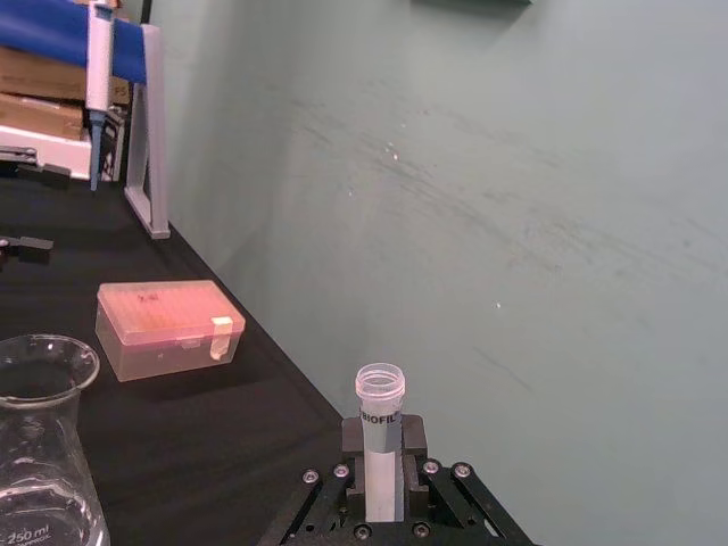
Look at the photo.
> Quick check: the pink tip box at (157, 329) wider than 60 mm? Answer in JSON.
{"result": true}
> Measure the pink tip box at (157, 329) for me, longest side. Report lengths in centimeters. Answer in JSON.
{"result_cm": 13.5}
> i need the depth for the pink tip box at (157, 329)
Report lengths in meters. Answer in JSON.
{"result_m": 0.388}
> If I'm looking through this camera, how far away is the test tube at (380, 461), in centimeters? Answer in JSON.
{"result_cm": 14.9}
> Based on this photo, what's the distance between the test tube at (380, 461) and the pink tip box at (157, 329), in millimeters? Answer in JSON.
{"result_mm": 302}
